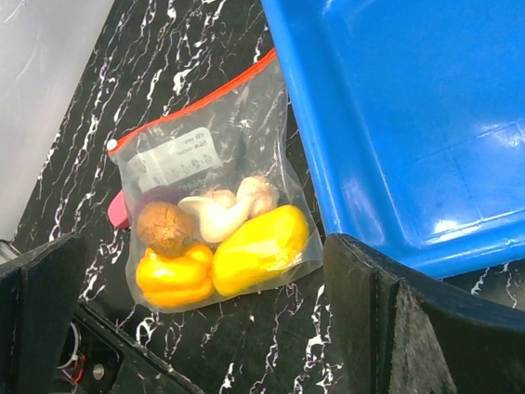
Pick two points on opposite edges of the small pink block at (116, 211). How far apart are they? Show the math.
Real size ≈ 4.3 cm
Opposite edges: (114, 198), (120, 227)
Size in pixels = √((120 - 114)² + (227 - 198)²) = 30 px
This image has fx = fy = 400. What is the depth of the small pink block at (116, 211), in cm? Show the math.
Depth = focal length × real size / size in pixels = 400 × 4.3 / 30 = 57.3 cm
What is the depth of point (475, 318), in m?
0.07
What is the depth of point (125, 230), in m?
0.57
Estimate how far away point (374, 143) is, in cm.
40.9
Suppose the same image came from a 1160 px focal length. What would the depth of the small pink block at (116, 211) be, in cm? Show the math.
Depth = focal length × real size / size in pixels = 1160 × 4.3 / 30 = 166.3 cm
